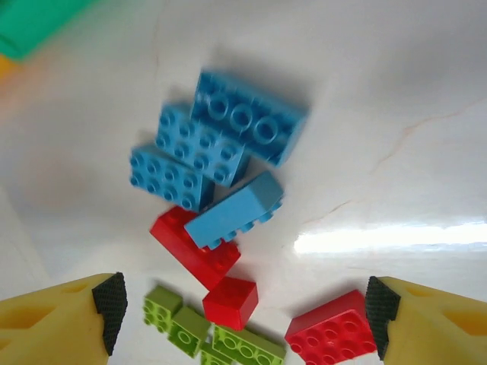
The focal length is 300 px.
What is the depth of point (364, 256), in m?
0.19
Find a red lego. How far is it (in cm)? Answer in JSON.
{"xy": [330, 334], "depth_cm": 19.4}
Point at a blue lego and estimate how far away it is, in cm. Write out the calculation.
Location: (193, 144)
Opposite edges: (160, 116), (243, 175)
Size in pixels = √((243 - 160)² + (175 - 116)²) = 102 px
Real size ≈ 6.6 cm
Distance from the camera = focal length · real size / size in pixels = 300 · 6.6 / 102 = 19.4 cm
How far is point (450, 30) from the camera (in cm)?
13.1
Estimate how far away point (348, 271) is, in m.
0.19
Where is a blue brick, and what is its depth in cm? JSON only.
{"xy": [256, 201], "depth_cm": 17.2}
